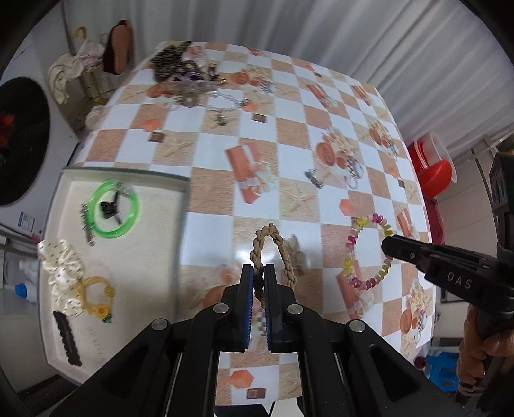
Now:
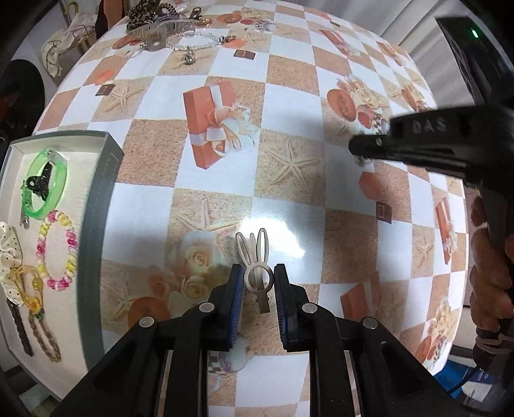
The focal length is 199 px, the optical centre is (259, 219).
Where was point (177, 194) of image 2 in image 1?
[235, 220]
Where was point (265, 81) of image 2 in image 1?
[276, 142]
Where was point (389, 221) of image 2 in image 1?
[361, 229]
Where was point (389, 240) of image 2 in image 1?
[362, 240]
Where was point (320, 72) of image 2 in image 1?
[310, 129]
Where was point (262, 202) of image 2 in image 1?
[285, 223]
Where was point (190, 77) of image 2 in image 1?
[226, 137]
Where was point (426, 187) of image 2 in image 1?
[388, 203]
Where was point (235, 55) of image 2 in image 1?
[253, 118]
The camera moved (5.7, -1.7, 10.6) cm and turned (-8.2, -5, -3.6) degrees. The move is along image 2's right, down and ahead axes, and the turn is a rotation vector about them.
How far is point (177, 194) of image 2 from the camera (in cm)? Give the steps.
Same point in image 1: (235, 220)
Lens distortion: too large to triangulate
Depth by eye ~ 14.6 cm
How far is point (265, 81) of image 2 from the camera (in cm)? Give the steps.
Same point in image 1: (276, 142)
Lens distortion: too large to triangulate
Depth by eye ~ 17.9 cm
